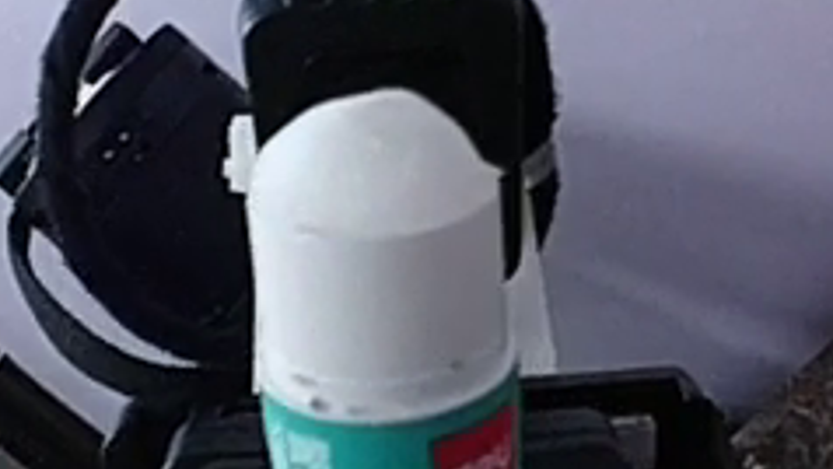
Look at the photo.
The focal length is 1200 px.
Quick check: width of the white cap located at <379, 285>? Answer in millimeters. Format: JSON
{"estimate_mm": 21}
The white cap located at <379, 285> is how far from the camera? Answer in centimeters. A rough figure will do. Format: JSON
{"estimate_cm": 9}
